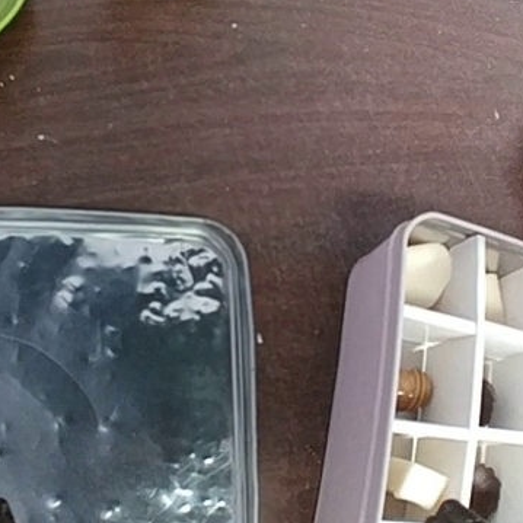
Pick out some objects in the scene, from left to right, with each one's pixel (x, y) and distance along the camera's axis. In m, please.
1. white chocolate piece: [410, 481]; 0.178 m
2. brown chocolate piece: [414, 392]; 0.209 m
3. white chocolate piece: [427, 265]; 0.219 m
4. brown chocolate piece: [485, 496]; 0.194 m
5. brown chocolate piece: [488, 392]; 0.206 m
6. white chocolate piece: [493, 255]; 0.221 m
7. white chocolate piece: [494, 309]; 0.230 m

